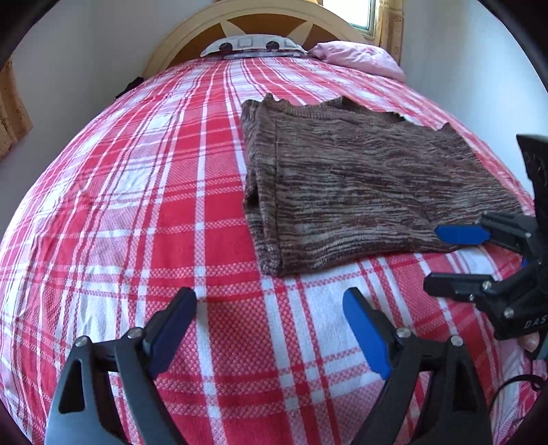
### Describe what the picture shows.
A dark grey-brown piece of fabric lies partly folded on a bed with a red and white plaid cover, with black gripper fingers in the foreground, another black gripper at the right, and pillows by a curved wooden headboard.

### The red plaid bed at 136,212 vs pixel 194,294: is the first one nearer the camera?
no

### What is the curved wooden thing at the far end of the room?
A bed headboard

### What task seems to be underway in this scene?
A cloth item laid out on a bed seems to be being folded or spread out.

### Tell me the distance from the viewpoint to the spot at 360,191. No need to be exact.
17 centimetres

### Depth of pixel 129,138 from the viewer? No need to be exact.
26 centimetres

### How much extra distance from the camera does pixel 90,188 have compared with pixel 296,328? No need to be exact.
8 centimetres

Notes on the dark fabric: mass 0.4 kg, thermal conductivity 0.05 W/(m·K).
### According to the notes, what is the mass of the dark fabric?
The dark fabric has a mass of 0.4 kg.

